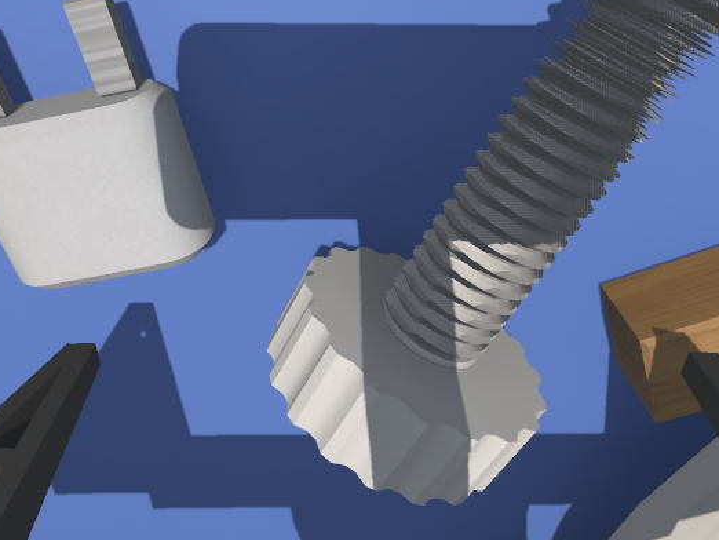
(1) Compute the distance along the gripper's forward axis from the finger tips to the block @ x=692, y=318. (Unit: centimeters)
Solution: 1.4 cm.
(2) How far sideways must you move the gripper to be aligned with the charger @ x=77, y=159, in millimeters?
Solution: 50 mm left.
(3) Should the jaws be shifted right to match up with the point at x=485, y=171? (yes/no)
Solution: Yes.
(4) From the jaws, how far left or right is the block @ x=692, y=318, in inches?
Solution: 2.3 in right.
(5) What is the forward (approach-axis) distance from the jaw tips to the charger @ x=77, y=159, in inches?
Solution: 0.4 in.
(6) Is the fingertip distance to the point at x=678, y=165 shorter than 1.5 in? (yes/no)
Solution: No.
